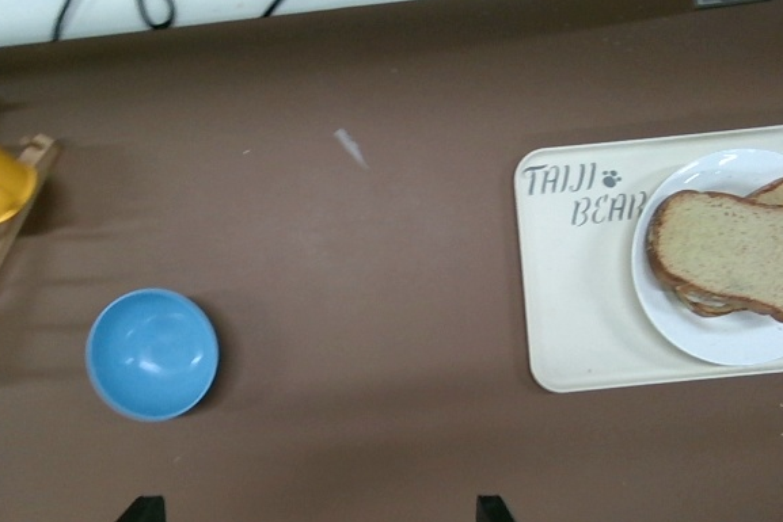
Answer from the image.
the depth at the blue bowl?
57.3 cm

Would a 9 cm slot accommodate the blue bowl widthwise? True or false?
false

